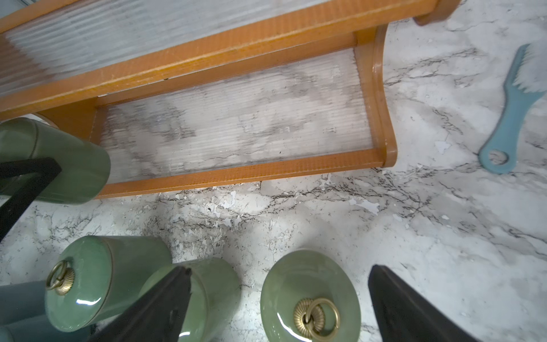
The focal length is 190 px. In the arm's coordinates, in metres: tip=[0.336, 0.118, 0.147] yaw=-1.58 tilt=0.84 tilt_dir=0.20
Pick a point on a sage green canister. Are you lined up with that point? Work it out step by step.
Sage green canister: pixel (103, 268)
Where the gripper would land, going straight down: (291, 267)
Error right in the picture ≈ -0.174 m
Error up in the picture ≈ -0.007 m
Picture right, in the arm's axes = (cos(yaw), sin(yaw)) = (cos(-1.58), sin(-1.58)) = (-0.009, -1.000)
Picture up, in the arm's axes = (-sin(yaw), cos(yaw)) = (1.000, -0.009)
Move = error right × picture right + error up × picture up = -0.174 × (-0.009, -1.000) + (-0.007) × (1.000, -0.009) = (-0.005, 0.174) m
Goal = tip + move = (0.336, 0.118) + (-0.005, 0.174) = (0.331, 0.292) m
Distance to move = √((-0.005)² + 0.174²) = 0.174 m
Lined up (within 0.02 m)? 0.174 ≥ 0.02, so no
